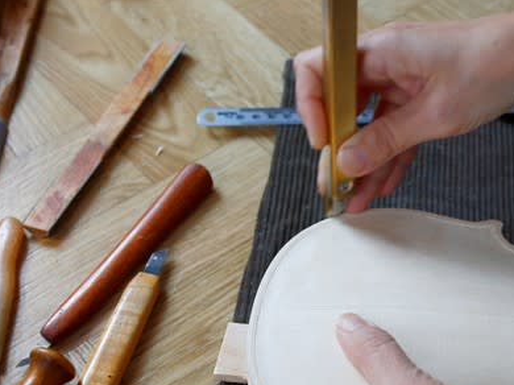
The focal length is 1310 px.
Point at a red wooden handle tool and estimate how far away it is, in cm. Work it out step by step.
Location: (131, 251)
Opposite edges: (48, 339), (207, 170)
Size in the image = √((207 − 48)² + (339 − 170)²) = 232 px
Real size ≈ 14.9 cm
Depth = focal length × real size ÷ size in the image = 1310 × 14.9 ÷ 232 = 84.1 cm
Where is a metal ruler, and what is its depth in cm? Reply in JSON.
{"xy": [295, 119], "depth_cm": 91.6}
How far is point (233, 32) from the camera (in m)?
0.985
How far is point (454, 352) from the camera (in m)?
0.728
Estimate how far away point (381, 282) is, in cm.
74.9
